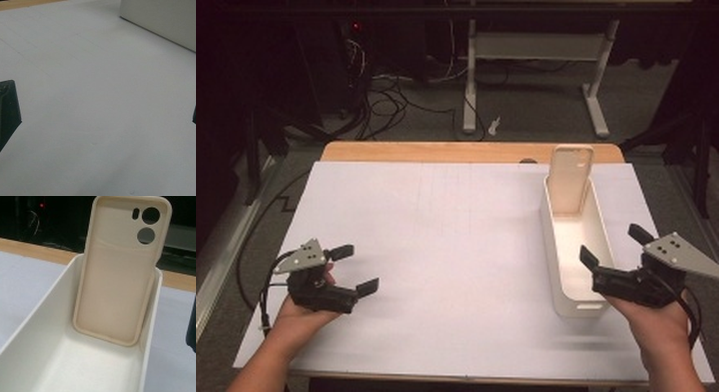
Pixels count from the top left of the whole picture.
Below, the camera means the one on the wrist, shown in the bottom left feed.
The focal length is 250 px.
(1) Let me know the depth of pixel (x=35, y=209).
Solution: 80.3 in
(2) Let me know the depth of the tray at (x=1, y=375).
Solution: 6.8 in
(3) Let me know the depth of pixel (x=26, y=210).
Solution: 77.0 in
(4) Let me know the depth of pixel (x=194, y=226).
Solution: 70.3 in
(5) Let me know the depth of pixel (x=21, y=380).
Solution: 8.4 in
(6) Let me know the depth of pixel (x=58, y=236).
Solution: 80.6 in
